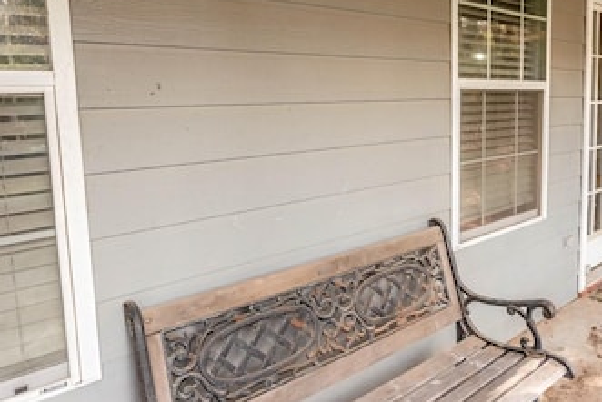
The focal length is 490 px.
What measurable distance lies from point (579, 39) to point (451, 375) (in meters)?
2.33

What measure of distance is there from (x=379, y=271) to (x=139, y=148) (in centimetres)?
101

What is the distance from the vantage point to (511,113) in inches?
102

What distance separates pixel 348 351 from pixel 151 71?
45.4 inches

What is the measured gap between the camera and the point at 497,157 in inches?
102

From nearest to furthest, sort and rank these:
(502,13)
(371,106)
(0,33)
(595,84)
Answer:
(0,33), (371,106), (502,13), (595,84)

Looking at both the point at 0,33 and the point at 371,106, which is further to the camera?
the point at 371,106

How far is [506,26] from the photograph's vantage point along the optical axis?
2439 mm

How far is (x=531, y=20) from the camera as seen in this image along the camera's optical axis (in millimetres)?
2566

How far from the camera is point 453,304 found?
215 centimetres

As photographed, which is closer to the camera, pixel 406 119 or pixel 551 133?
pixel 406 119

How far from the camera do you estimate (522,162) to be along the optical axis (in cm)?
275

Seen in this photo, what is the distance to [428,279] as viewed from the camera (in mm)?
2118

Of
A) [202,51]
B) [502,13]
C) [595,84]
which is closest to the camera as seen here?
[202,51]

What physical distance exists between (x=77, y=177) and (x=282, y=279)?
0.69m

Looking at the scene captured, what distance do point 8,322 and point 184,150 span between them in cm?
61

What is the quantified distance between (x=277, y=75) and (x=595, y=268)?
10.5 feet

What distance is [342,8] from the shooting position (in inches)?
71.7

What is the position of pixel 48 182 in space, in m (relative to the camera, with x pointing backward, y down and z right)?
(-1.42, -0.06, -0.63)

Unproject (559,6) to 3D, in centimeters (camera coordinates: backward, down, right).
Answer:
(-269, -120, 158)

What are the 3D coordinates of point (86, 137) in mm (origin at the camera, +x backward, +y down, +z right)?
(-1427, -178, -551)

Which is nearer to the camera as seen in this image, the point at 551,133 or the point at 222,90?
the point at 222,90

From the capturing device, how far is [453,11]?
216 centimetres
